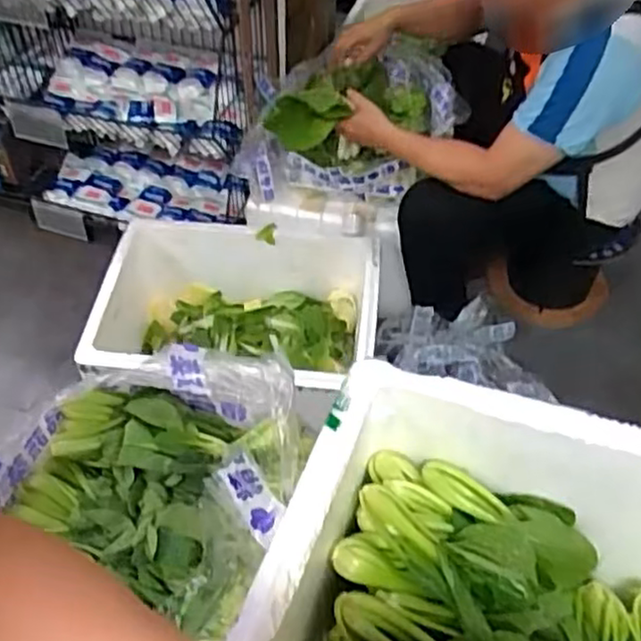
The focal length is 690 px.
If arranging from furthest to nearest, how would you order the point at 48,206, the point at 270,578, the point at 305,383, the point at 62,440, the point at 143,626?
the point at 48,206 → the point at 305,383 → the point at 62,440 → the point at 270,578 → the point at 143,626

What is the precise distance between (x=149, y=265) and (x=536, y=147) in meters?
0.96

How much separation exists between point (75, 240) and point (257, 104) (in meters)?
0.69

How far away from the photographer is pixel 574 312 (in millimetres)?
1928

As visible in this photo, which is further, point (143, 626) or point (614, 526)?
point (614, 526)

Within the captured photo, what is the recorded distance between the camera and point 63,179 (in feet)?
6.57

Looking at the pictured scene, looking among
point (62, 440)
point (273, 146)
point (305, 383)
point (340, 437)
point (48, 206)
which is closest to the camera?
point (340, 437)

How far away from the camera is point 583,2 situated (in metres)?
2.40

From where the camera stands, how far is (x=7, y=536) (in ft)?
1.12

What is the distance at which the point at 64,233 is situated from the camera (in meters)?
2.03

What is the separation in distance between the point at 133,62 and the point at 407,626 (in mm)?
1667

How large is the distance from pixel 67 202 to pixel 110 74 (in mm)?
361

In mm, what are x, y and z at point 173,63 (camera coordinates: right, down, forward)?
(-398, -678, 1866)

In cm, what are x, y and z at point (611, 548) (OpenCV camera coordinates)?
(26.4, 21.1, 65.6)

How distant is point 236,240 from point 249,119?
1.081ft

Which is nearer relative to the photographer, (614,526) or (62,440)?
(614,526)

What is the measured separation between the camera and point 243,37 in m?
1.74

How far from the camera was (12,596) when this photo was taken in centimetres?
32.6

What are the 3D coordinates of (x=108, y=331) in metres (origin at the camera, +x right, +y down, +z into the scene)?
(-0.504, 0.027, 1.596)

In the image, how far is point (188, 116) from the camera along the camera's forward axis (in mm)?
1770

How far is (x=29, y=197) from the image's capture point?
1.96 metres

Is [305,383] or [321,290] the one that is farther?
[321,290]

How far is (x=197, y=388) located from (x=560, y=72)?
887mm
